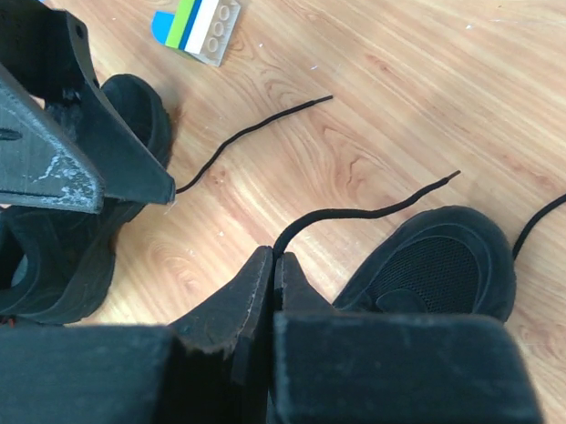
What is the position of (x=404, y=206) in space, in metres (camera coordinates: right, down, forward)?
(0.093, -0.004, 0.299)

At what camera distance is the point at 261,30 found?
1.227ft

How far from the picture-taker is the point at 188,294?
1.278 feet

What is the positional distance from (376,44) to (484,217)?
173 millimetres

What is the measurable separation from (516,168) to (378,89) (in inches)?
4.72

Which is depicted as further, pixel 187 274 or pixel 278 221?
pixel 187 274

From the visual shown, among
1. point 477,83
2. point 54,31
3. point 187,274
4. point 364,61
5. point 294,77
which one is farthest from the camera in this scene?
point 187,274

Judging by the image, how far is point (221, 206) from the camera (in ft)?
1.24

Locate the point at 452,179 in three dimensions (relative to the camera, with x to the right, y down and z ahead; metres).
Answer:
(0.125, -0.024, 0.285)

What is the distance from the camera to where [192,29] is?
372mm

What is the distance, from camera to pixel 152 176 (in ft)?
0.71

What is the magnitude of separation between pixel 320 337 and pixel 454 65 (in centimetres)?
31.0

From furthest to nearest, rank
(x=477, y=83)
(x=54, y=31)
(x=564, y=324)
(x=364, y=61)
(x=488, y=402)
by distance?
(x=364, y=61) → (x=477, y=83) → (x=564, y=324) → (x=54, y=31) → (x=488, y=402)

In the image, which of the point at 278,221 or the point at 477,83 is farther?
the point at 278,221

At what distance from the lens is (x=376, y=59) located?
318 millimetres

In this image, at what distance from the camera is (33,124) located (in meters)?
0.14

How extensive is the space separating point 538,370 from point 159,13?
17.58 inches

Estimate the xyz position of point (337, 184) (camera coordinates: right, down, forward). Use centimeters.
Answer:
(4.6, -2.3, 32.6)

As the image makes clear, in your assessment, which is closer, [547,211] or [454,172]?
[547,211]

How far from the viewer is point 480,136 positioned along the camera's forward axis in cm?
27.8

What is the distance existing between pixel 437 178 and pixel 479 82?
0.08 metres

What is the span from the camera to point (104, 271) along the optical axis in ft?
1.41

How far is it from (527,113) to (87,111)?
280 millimetres
